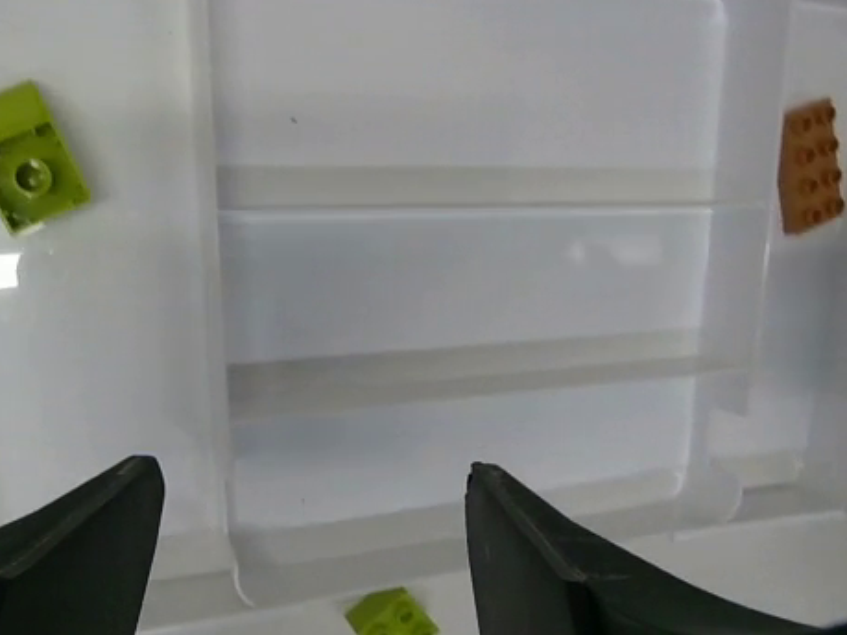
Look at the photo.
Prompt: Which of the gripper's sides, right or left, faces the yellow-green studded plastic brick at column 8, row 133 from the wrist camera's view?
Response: left

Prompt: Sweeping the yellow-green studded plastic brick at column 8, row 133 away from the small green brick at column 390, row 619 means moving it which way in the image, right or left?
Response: left

